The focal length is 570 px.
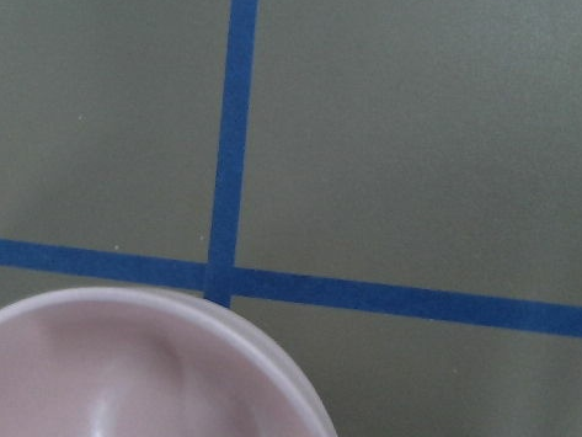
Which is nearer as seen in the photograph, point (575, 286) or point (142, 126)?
point (575, 286)

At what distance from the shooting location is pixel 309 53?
202 mm

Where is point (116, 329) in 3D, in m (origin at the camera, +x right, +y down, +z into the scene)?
(-0.058, 0.037, 0.192)

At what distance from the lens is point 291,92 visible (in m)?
0.202

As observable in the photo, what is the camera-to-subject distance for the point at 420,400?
0.635 feet

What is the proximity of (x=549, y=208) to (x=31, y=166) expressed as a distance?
18.8 cm

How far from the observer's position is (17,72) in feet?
0.716

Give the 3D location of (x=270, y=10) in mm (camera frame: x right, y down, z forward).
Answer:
(-8, -76, 204)

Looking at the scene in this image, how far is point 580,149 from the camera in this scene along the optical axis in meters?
0.187

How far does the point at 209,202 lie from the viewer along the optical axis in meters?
0.206

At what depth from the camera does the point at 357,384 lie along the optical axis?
197 millimetres

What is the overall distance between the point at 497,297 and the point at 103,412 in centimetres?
14.0

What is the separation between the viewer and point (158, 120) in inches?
8.25

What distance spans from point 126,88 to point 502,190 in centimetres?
14.1

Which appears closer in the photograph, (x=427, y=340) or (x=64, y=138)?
(x=427, y=340)

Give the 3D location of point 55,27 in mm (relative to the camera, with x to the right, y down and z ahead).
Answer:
(-91, -74, 216)

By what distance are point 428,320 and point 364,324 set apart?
0.022 meters

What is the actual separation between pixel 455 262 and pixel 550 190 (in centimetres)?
4.0

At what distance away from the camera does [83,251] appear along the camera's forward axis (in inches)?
8.37

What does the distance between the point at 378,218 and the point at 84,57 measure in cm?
12.7
